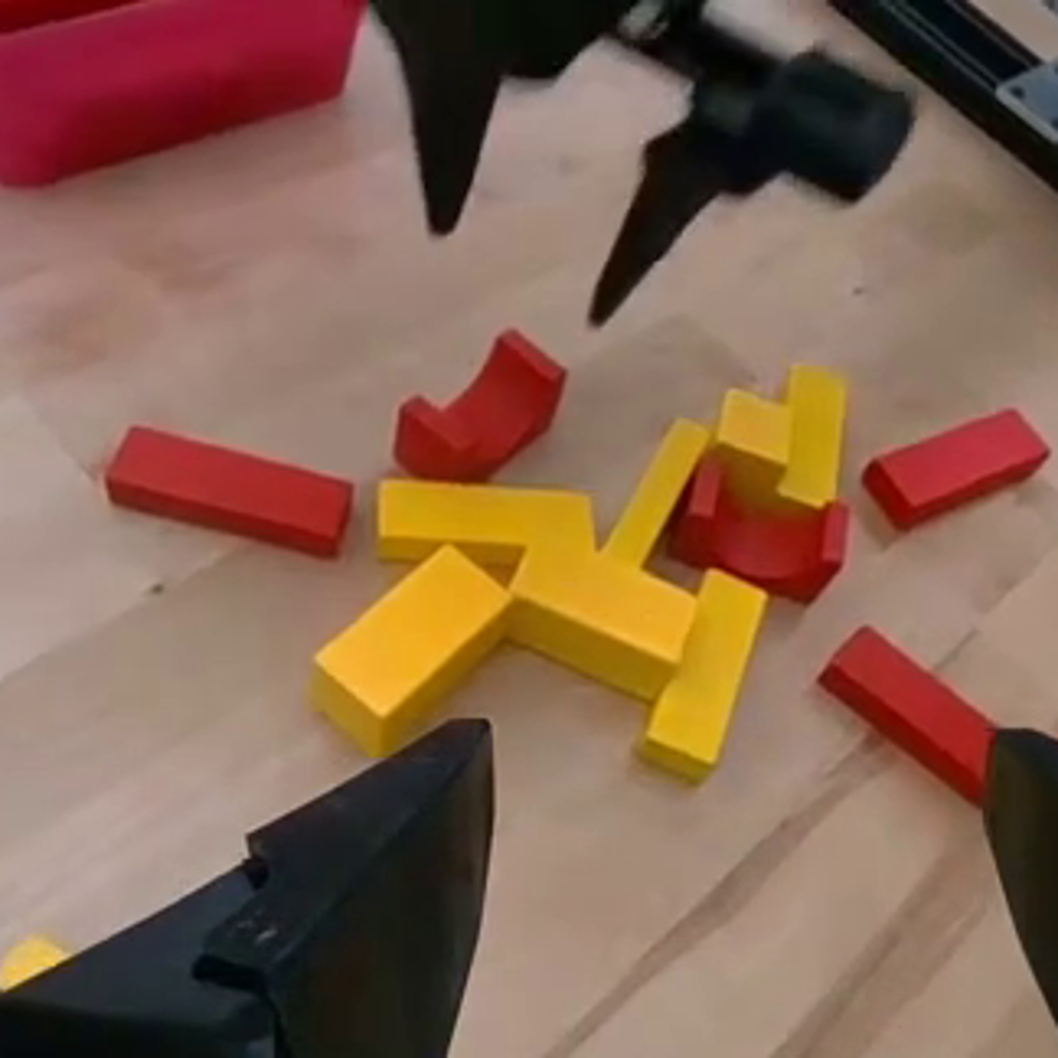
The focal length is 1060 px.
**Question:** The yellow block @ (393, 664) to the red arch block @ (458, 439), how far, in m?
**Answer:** 0.099 m

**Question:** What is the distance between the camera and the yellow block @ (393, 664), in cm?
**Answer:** 31.9 cm

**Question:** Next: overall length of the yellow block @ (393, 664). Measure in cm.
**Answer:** 6.6 cm

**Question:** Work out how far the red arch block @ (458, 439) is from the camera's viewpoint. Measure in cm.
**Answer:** 38.0 cm

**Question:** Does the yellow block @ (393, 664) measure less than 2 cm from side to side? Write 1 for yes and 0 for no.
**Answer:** 0

